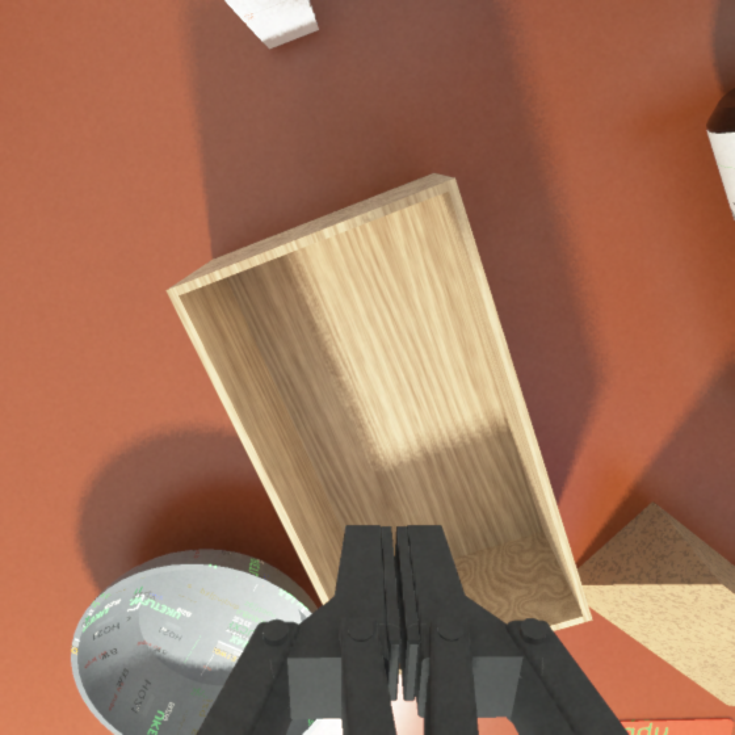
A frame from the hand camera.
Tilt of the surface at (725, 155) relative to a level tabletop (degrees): 82
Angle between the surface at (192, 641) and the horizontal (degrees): 0
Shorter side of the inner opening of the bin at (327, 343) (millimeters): 74
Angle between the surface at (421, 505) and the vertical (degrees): 90
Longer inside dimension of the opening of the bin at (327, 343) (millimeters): 139
